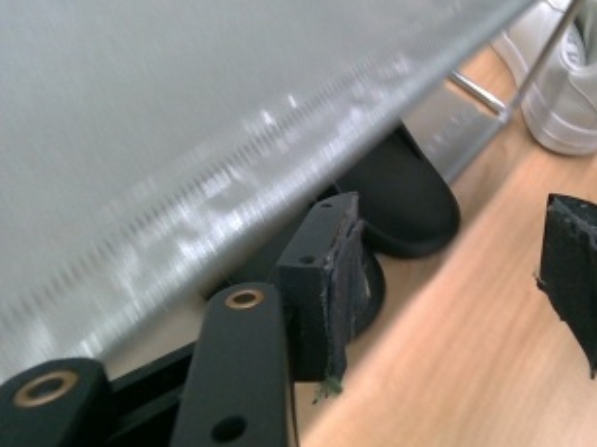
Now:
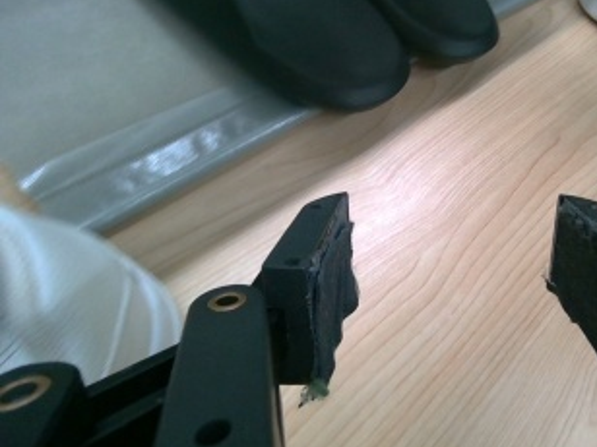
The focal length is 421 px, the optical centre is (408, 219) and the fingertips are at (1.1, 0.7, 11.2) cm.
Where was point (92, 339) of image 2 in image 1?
out of view
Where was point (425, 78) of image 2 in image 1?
[399, 263]
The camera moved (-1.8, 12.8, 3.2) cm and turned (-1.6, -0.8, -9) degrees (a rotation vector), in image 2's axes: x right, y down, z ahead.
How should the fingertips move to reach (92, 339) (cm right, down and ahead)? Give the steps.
In image 1: out of view, so can't triangulate
Depth ~ 12.9 cm
Right of the camera = (x - centre x) * depth / focal length = (92 - 408) * 12.9 / 421 = -9.7 cm
Down from the camera = (y - centre y) * depth / focal length = (339 - 219) * 12.9 / 421 = 3.7 cm
From the fingertips = (right, down, depth) - fingertips = (-9.7, 3.7, 12.9) - (1.1, 0.7, 11.2) = (-10.8, 3.0, 1.7) cm
Would closing now pinch that exact spot? no
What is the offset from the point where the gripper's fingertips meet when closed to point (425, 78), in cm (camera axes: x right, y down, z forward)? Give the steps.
In image 1: (399, 263)
Lens distortion: small
With the camera's turn undone = (399, 263) rotated by (1.6, 0.8, 9) degrees = (399, 250)
Disparity in y = 250 - 78 = 172 px
Pixels from centre = 250 - 219 = 31 px
Depth = (focal length * move down - pixels from centre * move ahead) / disparity = (421 * 12.8 - 31 * 3.2) / 172 = (5388.8 - 99.2) / 172 = 5289.6 / 172 = 30.8 cm
Right of the camera = (x - centre x) * depth / focal length = (425 - 408) * 30.8 / 421 = 1.2 cm
Down from the camera = (y - centre y) * depth / focal length = (78 - 219) * 30.8 / 421 = -10.3 cm
From the fingertips = (right, down, depth) - fingertips = (1.2, -10.3, 30.8) - (1.1, 0.7, 11.2) = (0.1, -11.0, 19.6) cm
Would closing now pinch that exact spot? no
